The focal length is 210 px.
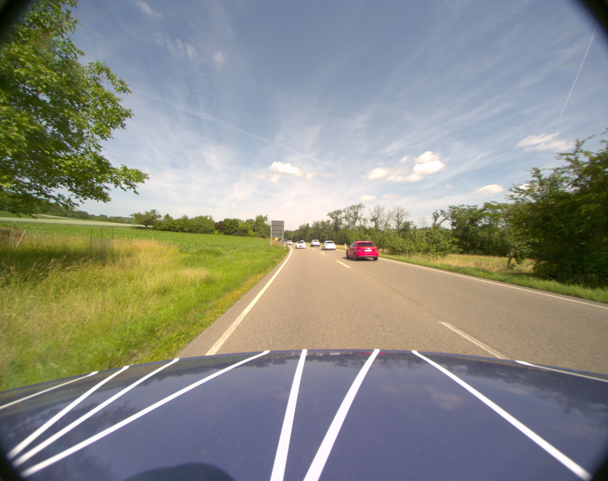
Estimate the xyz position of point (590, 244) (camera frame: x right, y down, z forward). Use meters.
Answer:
(10.58, 0.07, 7.92)

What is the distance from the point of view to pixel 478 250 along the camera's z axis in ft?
201

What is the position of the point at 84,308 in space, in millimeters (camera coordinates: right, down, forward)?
(-4905, 1457, 4734)

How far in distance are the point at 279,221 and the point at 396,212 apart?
5567 centimetres

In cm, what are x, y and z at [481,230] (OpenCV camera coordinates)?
(4791, -327, 5813)

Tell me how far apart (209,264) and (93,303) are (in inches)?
343

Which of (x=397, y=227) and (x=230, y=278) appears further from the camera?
(x=397, y=227)

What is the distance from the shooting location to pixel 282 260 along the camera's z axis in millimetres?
17532

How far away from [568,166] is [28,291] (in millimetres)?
16097

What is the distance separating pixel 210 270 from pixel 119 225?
88.2m

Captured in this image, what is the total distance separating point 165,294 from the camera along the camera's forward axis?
6.42 metres

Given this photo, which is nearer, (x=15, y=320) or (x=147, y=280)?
(x=15, y=320)

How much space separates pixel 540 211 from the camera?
9059 millimetres

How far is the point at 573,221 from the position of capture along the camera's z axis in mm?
7729

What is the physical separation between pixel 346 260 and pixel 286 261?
16.0 feet

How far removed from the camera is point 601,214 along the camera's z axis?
7033 mm

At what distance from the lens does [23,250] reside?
1050cm

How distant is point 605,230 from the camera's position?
23.9 ft

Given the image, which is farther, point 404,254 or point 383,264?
point 404,254

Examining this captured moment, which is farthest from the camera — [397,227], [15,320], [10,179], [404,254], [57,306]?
[397,227]

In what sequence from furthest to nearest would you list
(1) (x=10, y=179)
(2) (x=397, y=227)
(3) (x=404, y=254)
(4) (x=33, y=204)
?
(2) (x=397, y=227), (3) (x=404, y=254), (4) (x=33, y=204), (1) (x=10, y=179)

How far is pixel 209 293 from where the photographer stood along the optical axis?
6453mm

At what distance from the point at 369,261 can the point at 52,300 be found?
1289 centimetres
